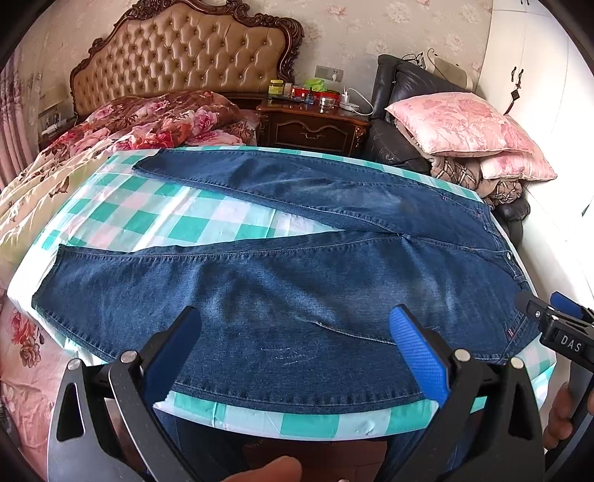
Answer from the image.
(1) Has the teal-and-white checked cloth near (149, 215) got more than 7.8 inches of space between it and the camera? Return a boolean.
Solution: True
(2) Quick check: how far is the spot at pixel (282, 108) from the floral quilt near (156, 119) (inches)?
Solution: Approximately 25.2 inches.
(3) Can you see the dark nightstand? Return a boolean.
Solution: True
